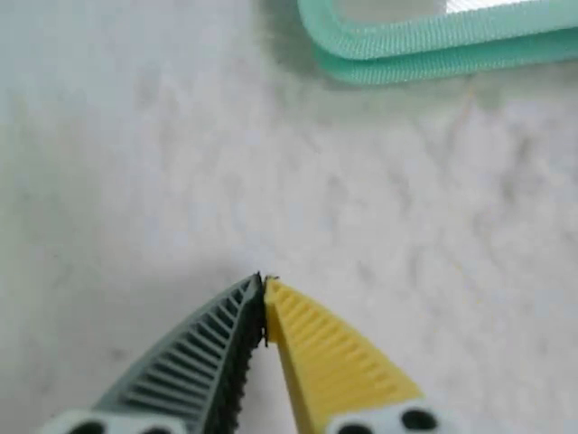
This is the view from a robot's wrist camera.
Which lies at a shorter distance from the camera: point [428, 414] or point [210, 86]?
Point [428, 414].

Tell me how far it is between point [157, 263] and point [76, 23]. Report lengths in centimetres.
Approx. 11.9 cm.

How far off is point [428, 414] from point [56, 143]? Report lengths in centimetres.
Approx. 18.3 cm.

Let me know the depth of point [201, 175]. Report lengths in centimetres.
Approx. 17.5 cm.

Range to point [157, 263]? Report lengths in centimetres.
Approx. 17.3 cm.

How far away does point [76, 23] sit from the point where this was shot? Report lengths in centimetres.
Approx. 19.0 cm.

